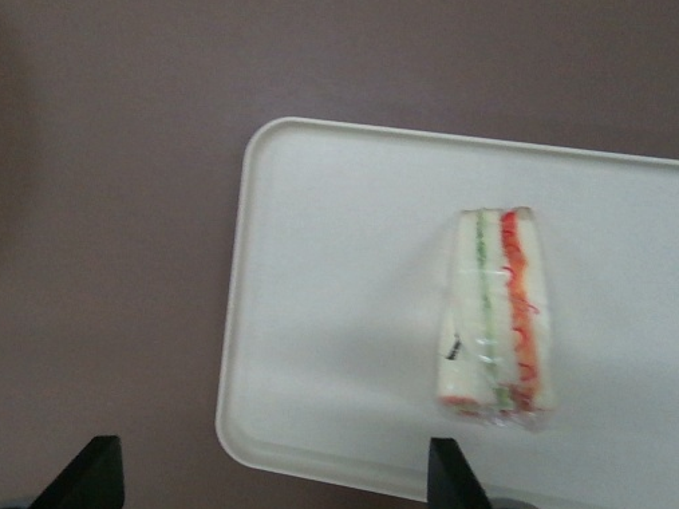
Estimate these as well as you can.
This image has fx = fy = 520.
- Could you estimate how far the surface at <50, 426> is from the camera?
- 42.4 cm
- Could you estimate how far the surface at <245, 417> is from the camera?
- 39.8 cm
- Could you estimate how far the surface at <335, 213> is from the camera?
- 38.1 cm
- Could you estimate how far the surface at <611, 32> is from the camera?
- 35.4 cm
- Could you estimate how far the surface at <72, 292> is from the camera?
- 41.2 cm
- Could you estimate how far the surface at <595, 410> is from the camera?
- 36.8 cm
